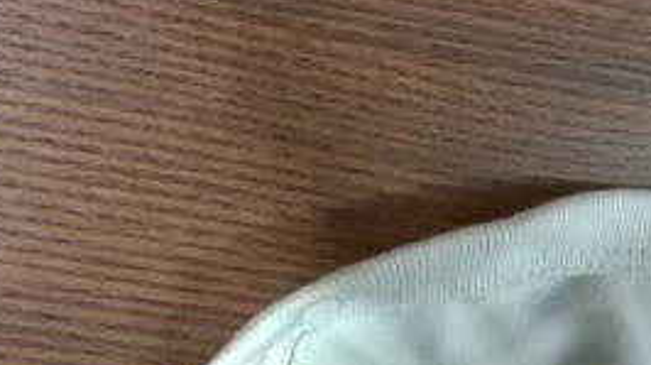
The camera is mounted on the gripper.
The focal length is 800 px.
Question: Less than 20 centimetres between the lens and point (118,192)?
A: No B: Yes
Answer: B

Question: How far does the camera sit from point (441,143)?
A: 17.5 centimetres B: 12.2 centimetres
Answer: B

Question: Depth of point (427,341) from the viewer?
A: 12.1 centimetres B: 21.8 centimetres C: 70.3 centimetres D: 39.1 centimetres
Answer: A

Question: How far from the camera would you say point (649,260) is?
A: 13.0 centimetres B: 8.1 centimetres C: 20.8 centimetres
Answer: A

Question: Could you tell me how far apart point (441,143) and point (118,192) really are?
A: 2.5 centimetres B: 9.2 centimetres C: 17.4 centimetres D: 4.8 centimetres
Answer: D

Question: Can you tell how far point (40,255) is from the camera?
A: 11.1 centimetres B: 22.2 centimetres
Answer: A

